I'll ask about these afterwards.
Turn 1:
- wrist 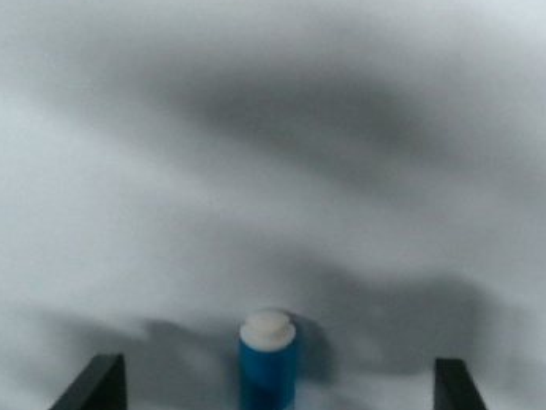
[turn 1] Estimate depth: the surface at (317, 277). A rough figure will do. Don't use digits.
Seventeen centimetres
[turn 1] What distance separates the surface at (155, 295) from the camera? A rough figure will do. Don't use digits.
Eighteen centimetres
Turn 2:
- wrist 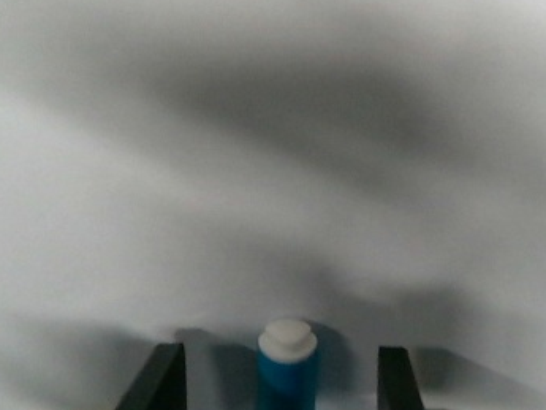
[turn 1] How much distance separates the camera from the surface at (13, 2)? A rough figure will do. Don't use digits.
Sixteen centimetres
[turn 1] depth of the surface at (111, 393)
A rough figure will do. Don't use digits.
Fifteen centimetres
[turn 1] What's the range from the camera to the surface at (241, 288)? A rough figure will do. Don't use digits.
Eighteen centimetres
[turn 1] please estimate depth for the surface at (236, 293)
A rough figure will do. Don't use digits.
Eighteen centimetres
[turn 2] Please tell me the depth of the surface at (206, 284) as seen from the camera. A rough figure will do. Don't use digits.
Seventeen centimetres
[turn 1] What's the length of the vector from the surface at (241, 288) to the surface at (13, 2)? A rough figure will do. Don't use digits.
Ten centimetres
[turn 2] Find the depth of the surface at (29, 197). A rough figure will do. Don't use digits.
Sixteen centimetres
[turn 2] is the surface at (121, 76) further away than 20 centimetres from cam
No
